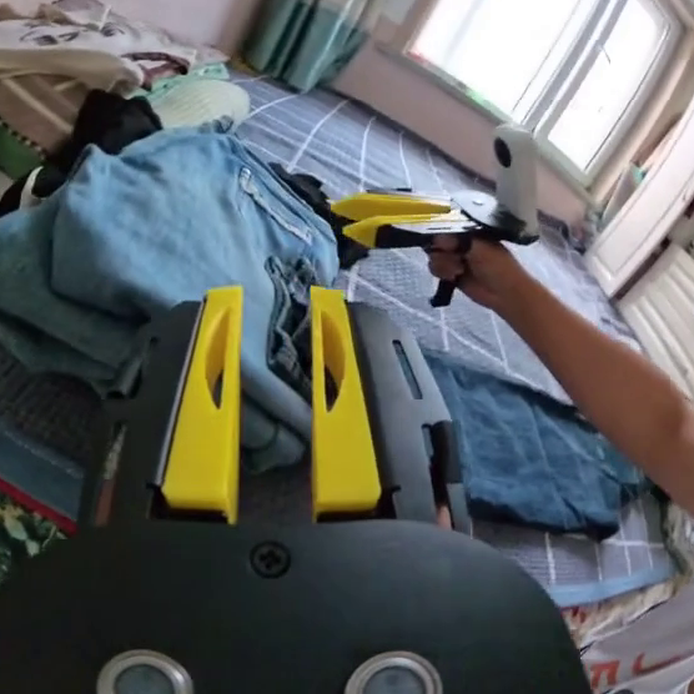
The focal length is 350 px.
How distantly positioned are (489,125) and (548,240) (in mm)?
774

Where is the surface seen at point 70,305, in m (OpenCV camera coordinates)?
(-0.149, -0.018, 0.150)

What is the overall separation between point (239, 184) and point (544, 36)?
8.237ft

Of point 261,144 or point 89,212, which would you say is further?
point 261,144

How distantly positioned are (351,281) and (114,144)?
0.420 m

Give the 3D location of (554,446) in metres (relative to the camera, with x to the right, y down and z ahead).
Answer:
(0.404, 0.200, 0.620)

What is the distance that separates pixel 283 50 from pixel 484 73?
1.318m

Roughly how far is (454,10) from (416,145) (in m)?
0.943

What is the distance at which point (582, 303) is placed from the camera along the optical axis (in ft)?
4.899

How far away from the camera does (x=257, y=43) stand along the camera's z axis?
1.289m

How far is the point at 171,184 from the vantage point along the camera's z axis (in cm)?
24.0

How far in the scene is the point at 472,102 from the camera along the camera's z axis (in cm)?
167.1

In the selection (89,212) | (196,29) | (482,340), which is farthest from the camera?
(196,29)

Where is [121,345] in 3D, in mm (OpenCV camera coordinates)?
(-126, 3, 171)

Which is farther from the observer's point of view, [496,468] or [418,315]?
[418,315]

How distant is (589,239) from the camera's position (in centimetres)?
206.1

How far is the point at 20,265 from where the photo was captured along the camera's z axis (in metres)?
0.130

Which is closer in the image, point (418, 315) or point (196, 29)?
point (418, 315)

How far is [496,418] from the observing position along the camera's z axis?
0.562 metres

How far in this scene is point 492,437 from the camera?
52.9 centimetres

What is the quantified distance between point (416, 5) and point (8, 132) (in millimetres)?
2150

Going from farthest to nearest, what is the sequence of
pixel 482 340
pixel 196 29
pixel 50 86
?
pixel 196 29 > pixel 482 340 > pixel 50 86

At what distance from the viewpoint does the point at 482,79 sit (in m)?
1.765
